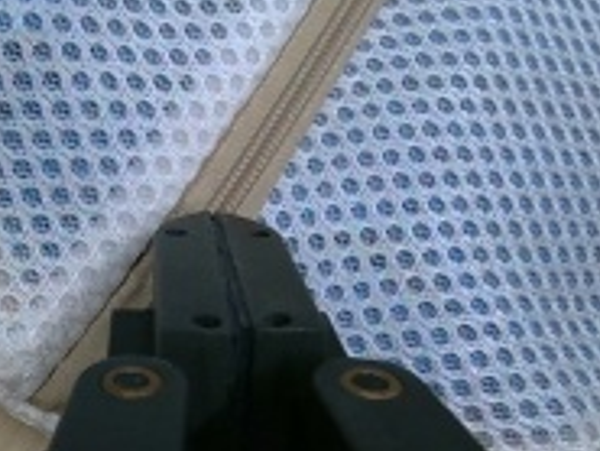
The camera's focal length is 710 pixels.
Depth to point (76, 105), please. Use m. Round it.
It's roughly 0.10 m from the lens.

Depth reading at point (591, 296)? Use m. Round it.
Its depth is about 0.14 m.

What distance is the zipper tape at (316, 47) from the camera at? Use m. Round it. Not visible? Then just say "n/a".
I'd say 0.13 m.

